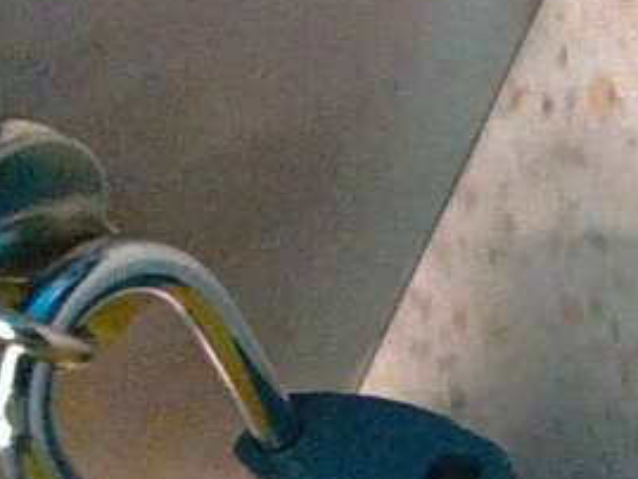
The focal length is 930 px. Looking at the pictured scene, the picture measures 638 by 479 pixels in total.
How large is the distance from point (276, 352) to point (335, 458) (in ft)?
0.075

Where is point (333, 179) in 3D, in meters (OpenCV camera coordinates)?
(0.002, -0.006, 0.094)

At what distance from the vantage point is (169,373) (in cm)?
9.1

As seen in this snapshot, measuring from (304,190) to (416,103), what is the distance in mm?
16

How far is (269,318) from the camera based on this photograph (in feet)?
0.315

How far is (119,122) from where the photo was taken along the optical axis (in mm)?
75

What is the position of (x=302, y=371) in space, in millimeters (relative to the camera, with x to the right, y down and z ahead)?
(-2, 14, 103)

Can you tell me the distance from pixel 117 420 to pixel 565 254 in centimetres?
4.8

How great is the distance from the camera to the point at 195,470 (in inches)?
3.99

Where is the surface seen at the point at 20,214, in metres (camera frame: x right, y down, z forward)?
(-0.020, -0.002, 0.067)

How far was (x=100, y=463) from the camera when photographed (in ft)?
0.298

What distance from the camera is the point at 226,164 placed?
8.4cm

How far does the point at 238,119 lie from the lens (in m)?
0.083

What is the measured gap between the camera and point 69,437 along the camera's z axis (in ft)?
0.283

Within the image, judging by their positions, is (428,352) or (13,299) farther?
(428,352)

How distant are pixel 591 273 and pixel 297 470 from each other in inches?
1.52

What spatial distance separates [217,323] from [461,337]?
37mm

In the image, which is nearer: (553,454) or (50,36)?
(50,36)

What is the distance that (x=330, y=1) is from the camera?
84 millimetres
